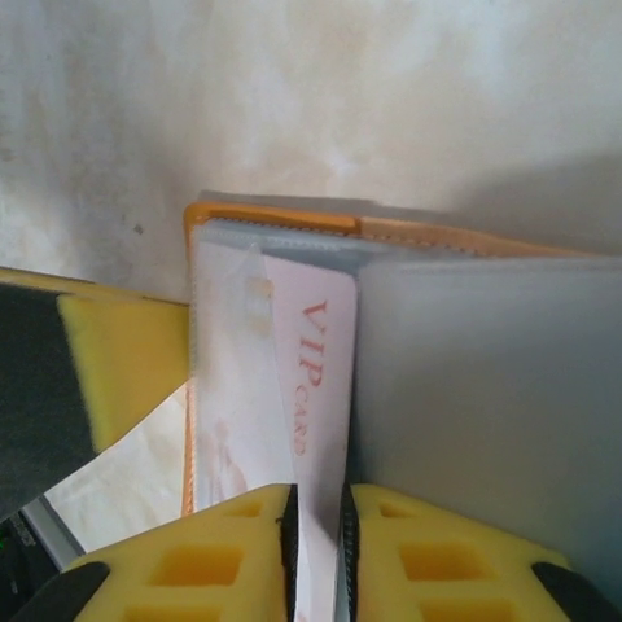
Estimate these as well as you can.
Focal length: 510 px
For a straight-on approach to the grey pocket page near (x=539, y=415), what lateral and vertical repositioning does the gripper need first? Needs 3.1 cm right and 2.8 cm up to point at the grey pocket page near (x=539, y=415).
